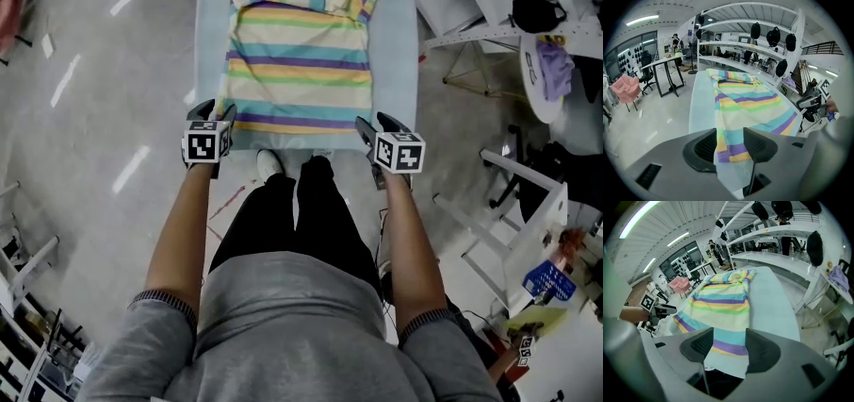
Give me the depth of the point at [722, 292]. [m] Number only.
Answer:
0.316
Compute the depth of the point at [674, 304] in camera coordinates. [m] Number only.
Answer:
2.136
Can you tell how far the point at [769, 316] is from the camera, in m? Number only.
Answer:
0.164
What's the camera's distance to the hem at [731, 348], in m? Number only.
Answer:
0.133
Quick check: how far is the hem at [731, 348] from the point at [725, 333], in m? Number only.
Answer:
0.047
